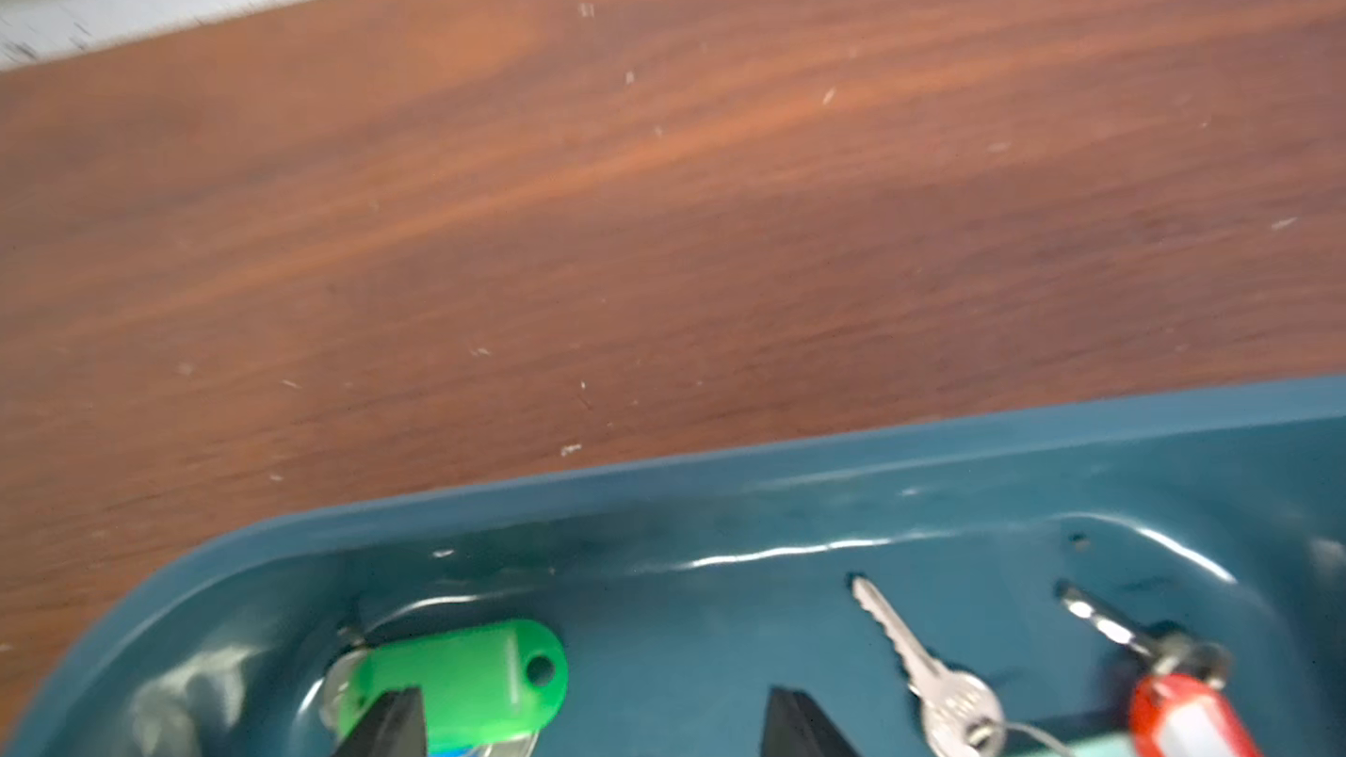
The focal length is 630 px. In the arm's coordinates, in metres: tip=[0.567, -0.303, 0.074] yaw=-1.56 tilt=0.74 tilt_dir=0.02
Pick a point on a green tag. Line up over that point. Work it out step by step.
Green tag: pixel (468, 676)
Where the gripper would land: (581, 647)
Gap right in the image ≈ -0.024 m
Gap up in the image ≈ -0.004 m
Image right, in the arm's axes = (cos(yaw), sin(yaw)) = (cos(-1.56), sin(-1.56)) = (0.011, -1.000)
Image up, in the arm's axes = (-sin(yaw), cos(yaw)) = (1.000, 0.011)
Move = gap right × image right + gap up × image up = -0.024 × (0.011, -1.000) + (-0.004) × (1.000, 0.011) = (-0.004, 0.024) m
Target = tip + move = (0.567, -0.303) + (-0.004, 0.024) = (0.563, -0.279) m
Distance to move = √((-0.004)² + 0.024²) = 0.024 m
Lined up before moving (within 0.02 m)? 0.024 ≥ 0.02, so no
